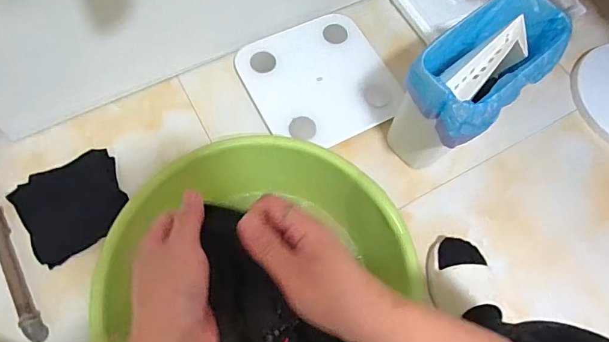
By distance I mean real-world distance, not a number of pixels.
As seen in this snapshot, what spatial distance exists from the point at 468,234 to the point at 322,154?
0.337m

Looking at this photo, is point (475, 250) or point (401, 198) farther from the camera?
point (401, 198)

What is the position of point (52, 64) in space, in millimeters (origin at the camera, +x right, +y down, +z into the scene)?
(-469, -199, 794)

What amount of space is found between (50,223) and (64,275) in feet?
0.311

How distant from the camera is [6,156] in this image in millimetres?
829

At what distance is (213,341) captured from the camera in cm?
29.3

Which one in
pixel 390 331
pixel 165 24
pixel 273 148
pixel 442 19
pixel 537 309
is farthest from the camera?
pixel 442 19

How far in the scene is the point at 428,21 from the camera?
969 millimetres

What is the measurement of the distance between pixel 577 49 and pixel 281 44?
73.0 centimetres

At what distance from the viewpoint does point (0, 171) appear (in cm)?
82.6

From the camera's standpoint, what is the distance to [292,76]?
919 mm

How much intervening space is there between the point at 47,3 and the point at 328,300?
74.2 cm

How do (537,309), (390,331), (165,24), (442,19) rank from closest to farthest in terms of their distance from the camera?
(390,331) → (537,309) → (165,24) → (442,19)

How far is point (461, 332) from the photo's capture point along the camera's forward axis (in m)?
0.283

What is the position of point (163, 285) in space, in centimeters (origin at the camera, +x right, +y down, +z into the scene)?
(-8.7, 7.0, 26.8)

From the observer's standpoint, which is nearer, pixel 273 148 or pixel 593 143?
pixel 273 148

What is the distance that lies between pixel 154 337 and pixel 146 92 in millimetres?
744

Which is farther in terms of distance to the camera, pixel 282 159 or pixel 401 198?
pixel 401 198

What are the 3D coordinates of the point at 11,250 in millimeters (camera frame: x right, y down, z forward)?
(-510, 138, 754)

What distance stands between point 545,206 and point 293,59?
628mm

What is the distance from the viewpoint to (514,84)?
0.649 meters

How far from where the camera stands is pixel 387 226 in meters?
0.666

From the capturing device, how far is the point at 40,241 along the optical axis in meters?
0.756
